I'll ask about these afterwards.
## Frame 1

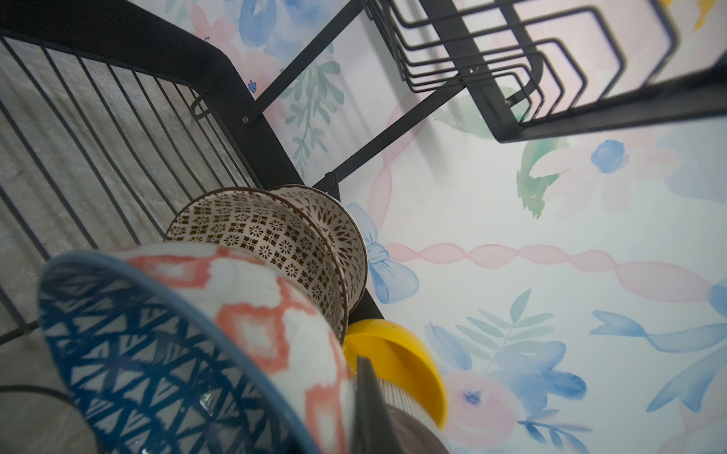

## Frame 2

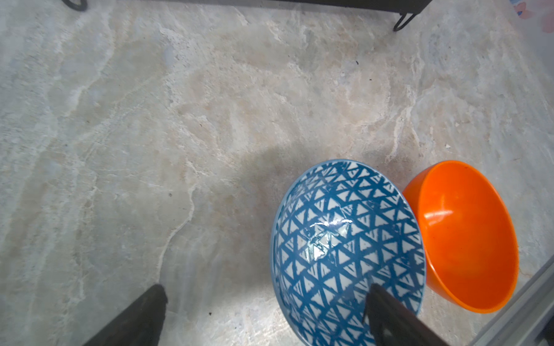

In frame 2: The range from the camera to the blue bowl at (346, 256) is 179 millimetres.
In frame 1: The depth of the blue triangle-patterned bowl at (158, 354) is 111 millimetres.
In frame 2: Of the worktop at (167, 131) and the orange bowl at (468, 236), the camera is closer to the worktop.
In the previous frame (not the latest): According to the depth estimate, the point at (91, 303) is 86 millimetres from the camera.
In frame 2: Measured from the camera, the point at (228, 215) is 170 millimetres away.
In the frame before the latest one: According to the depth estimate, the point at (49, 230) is 138 millimetres from the camera.
